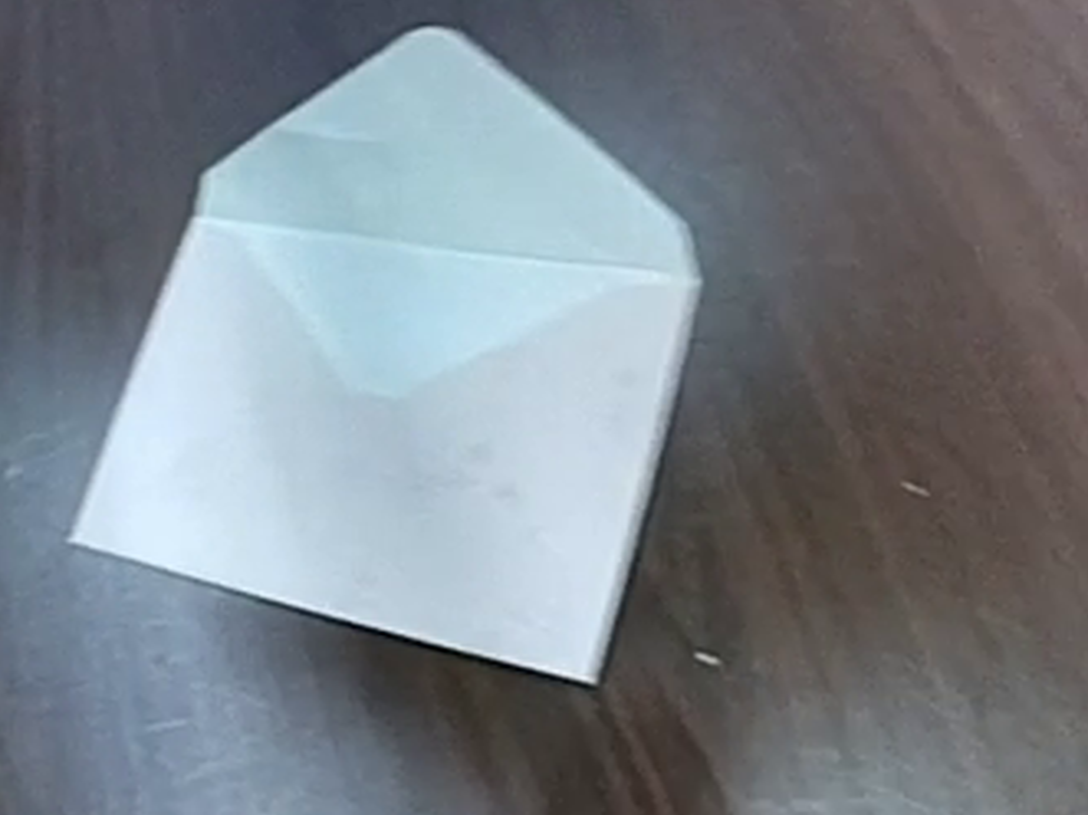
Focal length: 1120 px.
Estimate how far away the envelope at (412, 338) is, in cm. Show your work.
True size ≈ 15.6 cm
Edge pixels: (333, 615), (492, 62)
Size in the image = √((492 - 333)² + (615 - 62)²) = 575 px
Depth = focal length · true size / size in the image = 1120 · 15.6 / 575 = 30.4 cm
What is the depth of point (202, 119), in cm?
36.9
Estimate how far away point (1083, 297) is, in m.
0.262
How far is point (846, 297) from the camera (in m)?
0.282
